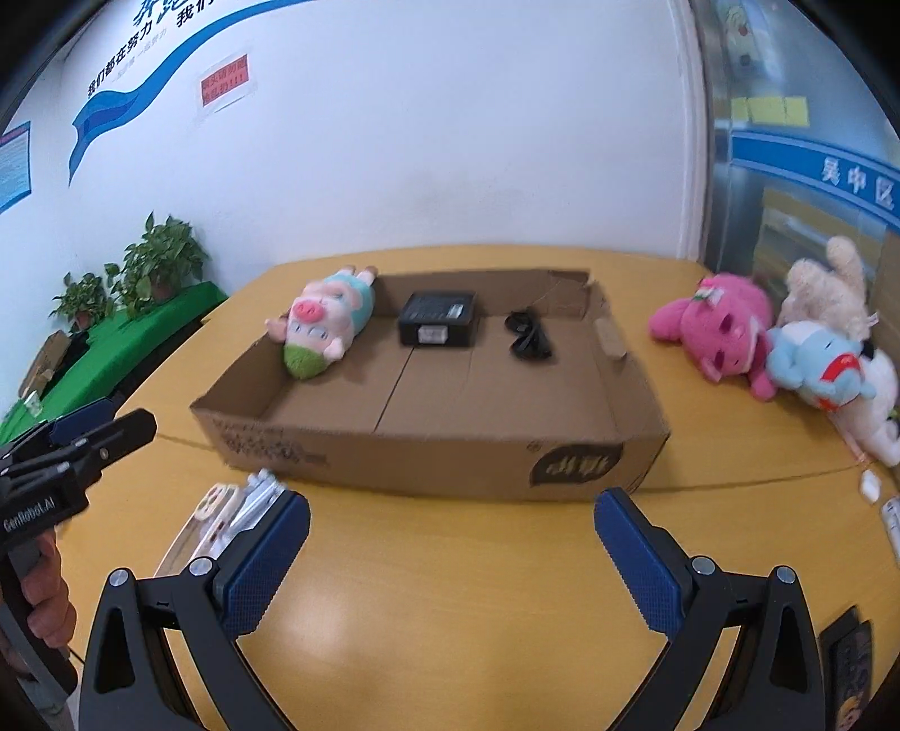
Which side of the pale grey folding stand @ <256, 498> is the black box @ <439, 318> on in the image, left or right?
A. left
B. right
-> B
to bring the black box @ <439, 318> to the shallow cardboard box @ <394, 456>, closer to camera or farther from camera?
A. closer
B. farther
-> A
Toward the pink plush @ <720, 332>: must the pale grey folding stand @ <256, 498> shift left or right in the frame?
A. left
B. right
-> B
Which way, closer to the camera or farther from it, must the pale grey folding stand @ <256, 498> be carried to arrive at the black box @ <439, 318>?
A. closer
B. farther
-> B
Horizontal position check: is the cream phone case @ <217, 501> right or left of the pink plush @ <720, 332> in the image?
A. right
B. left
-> B
